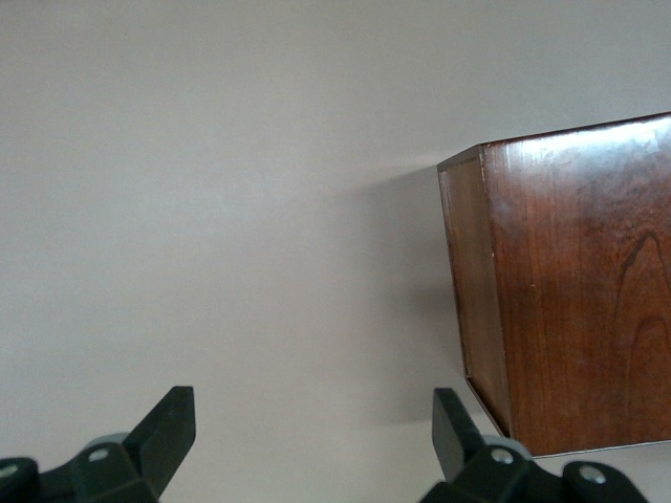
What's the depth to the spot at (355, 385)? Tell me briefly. 657 millimeters.
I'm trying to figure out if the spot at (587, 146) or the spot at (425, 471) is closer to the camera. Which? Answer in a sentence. It looks like the spot at (587, 146) is nearer.
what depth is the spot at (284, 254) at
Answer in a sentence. The spot at (284, 254) sits about 636 millimeters away.
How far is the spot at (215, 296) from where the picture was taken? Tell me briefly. 649 millimeters from the camera.
